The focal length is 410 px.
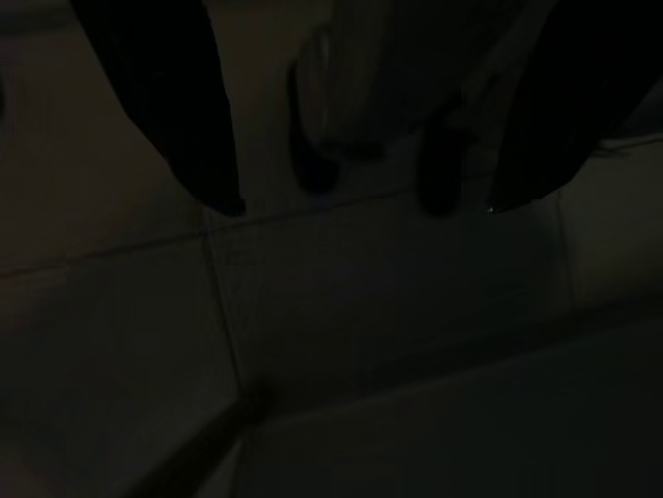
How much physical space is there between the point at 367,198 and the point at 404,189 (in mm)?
58

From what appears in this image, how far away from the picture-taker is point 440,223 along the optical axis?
0.636 m

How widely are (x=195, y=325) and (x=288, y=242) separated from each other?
0.600 ft

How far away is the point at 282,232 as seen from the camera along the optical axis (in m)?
0.604

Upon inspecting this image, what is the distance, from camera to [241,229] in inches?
23.53

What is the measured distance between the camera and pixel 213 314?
60.7 cm

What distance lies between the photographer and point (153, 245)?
583 mm

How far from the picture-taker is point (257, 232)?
0.603m

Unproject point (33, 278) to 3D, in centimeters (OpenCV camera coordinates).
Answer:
(-42.7, 3.2, 58.5)

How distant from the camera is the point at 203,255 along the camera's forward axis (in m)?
0.593

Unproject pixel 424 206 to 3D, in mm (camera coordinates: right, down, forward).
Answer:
(140, -75, 625)

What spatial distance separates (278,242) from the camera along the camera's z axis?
60.4 cm

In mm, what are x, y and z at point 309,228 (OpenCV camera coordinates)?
(-33, -40, 607)

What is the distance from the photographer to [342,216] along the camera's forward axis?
2.004 feet

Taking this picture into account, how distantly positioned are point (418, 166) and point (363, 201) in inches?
3.83
